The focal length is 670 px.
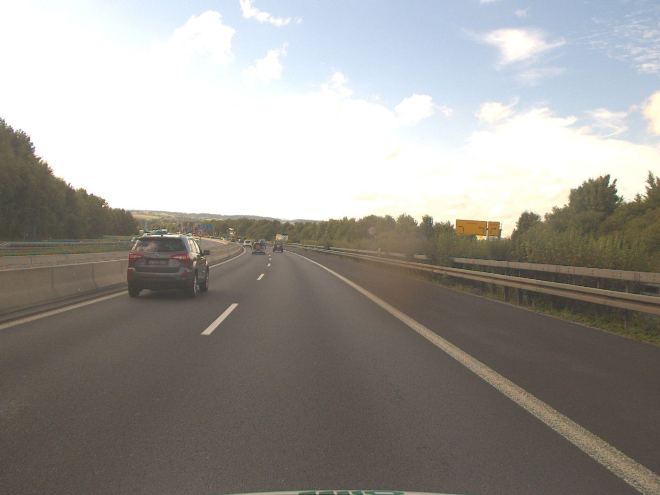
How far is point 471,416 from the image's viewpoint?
6181 millimetres

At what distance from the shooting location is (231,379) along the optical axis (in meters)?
7.62

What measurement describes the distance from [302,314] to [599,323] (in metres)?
6.56

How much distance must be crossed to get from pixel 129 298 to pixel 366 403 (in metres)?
12.9

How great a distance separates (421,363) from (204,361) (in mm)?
2878

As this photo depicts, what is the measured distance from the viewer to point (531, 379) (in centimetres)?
784

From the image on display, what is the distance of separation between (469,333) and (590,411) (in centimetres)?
587

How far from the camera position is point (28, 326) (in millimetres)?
11924

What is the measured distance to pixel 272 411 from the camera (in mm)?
6179

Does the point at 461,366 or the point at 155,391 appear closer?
the point at 155,391

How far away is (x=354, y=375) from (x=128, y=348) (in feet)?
12.1

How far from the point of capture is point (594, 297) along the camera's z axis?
48.7ft

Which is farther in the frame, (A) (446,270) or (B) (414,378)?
(A) (446,270)

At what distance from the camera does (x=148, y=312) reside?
1474 centimetres

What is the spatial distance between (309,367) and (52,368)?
3.09 m

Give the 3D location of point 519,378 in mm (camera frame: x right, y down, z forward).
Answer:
(2239, 1477, 7907)

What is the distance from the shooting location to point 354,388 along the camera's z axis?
7259 mm

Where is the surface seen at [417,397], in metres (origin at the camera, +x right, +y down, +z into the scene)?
(0.90, 1.48, 6.90)

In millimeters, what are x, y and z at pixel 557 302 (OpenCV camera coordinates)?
(6087, 1390, 17945)

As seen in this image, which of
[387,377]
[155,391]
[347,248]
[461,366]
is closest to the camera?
[155,391]

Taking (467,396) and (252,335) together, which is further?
(252,335)

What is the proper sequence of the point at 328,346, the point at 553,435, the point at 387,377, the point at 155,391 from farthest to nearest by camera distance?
the point at 328,346 → the point at 387,377 → the point at 155,391 → the point at 553,435

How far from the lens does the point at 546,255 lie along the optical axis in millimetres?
18562
